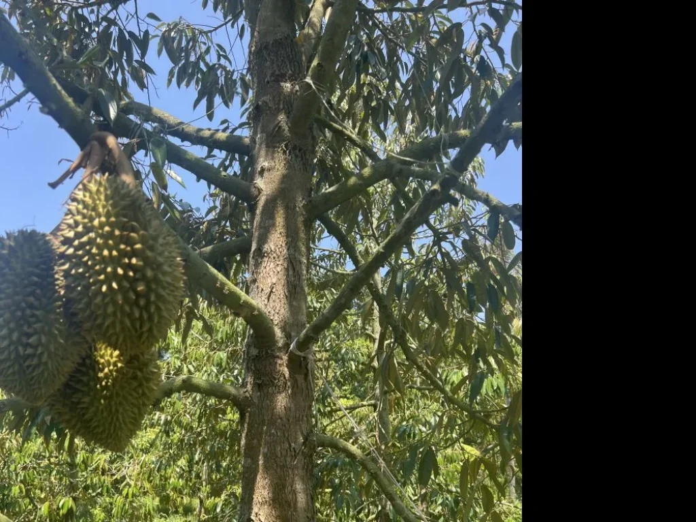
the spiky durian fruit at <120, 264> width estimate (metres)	0.19
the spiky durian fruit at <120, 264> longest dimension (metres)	0.28
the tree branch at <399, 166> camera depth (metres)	2.03
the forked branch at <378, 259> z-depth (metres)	1.76
